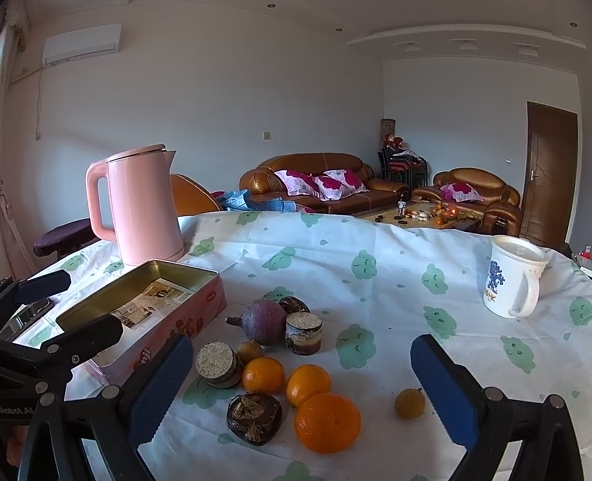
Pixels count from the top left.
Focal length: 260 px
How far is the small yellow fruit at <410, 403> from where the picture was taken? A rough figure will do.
Approximately 16 centimetres
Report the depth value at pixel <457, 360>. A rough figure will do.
Approximately 22 centimetres
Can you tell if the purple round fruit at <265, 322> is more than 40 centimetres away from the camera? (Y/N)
N
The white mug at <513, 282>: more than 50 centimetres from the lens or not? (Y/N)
N
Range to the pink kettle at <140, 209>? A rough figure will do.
Approximately 41 centimetres
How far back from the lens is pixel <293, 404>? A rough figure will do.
Approximately 18 centimetres
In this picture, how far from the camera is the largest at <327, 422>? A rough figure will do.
Approximately 14 centimetres
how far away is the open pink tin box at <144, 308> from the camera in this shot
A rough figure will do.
Approximately 32 centimetres
